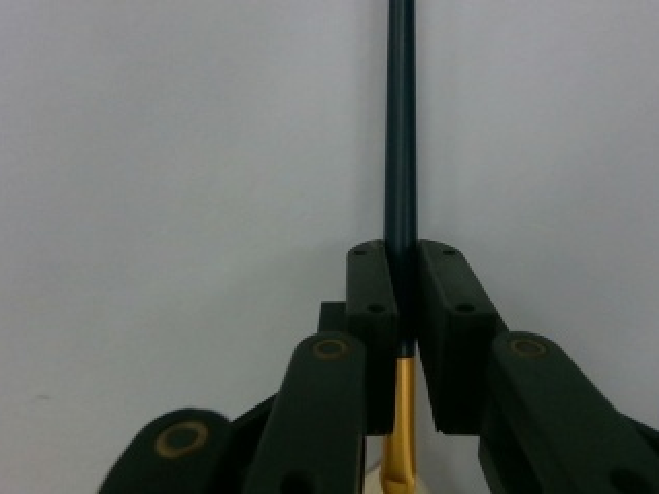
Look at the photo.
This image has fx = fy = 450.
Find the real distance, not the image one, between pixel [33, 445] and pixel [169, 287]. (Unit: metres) Roughly 0.050 meters.
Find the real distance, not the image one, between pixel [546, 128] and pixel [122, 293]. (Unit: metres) Roughly 0.108 meters.
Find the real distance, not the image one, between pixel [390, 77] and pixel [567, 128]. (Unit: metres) Roughly 0.044 meters.
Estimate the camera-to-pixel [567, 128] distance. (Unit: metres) Roughly 0.103 meters.
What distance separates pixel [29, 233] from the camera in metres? Roughly 0.111 meters.
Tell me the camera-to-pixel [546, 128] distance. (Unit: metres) Roughly 0.103 meters.
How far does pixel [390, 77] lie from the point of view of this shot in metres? Roughly 0.101 meters.
